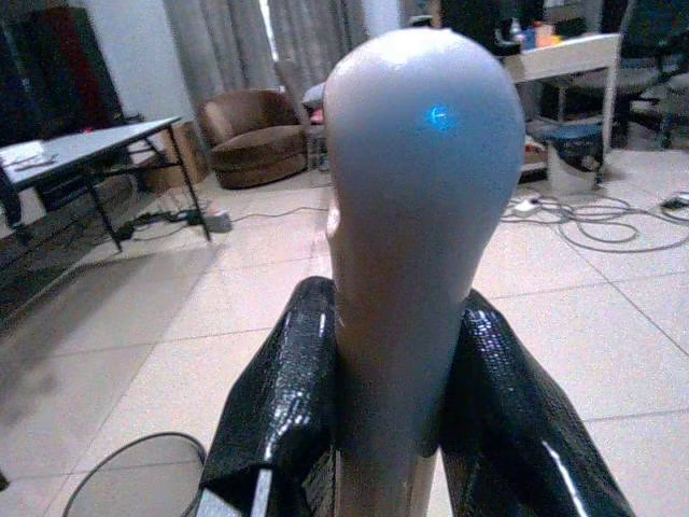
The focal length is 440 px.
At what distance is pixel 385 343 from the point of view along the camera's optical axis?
0.202 feet

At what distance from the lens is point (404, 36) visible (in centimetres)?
6.4

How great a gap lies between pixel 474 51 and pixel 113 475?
2.996 feet

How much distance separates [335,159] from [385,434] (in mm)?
44

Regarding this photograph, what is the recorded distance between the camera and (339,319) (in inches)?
2.57

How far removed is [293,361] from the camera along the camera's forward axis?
6.2 cm

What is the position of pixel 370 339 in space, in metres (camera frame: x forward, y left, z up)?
(0.062, -0.003, -0.011)

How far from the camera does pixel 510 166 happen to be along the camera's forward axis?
0.062 m

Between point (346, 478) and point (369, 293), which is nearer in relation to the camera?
point (369, 293)

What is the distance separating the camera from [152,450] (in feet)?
2.597

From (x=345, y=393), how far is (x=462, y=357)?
20mm

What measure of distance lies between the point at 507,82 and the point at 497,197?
1.8cm

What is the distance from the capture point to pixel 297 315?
70 mm

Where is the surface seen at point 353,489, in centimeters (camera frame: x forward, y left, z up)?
(8.3, -0.1, -4.3)

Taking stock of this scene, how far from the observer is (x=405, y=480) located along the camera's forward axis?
0.080 m

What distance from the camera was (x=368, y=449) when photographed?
74 millimetres

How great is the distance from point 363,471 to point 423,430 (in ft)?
0.048

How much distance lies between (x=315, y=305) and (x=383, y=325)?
1.5cm

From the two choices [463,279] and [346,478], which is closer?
[463,279]

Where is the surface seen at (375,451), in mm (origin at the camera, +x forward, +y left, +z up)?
(74, -5, -33)
